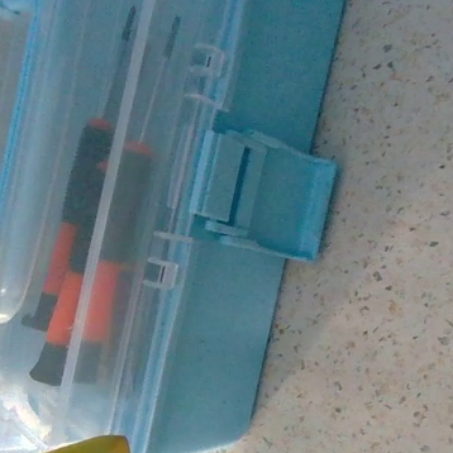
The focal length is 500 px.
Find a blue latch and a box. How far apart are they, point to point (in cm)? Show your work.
Blue latch: at (261, 192), depth: about 20.9 cm
Box: at (118, 189), depth: about 17.5 cm
Gap across the image: about 4.9 cm
Depth gap = 20.9 - 17.5 = 3.4 cm
Straight-line distance = sqrt(gap across the image^2 + depth gap^2) = sqrt(4.9^2 + 3.4^2) = 6.0 cm
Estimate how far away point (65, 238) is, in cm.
17.5
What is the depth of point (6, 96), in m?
0.18
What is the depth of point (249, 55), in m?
0.20
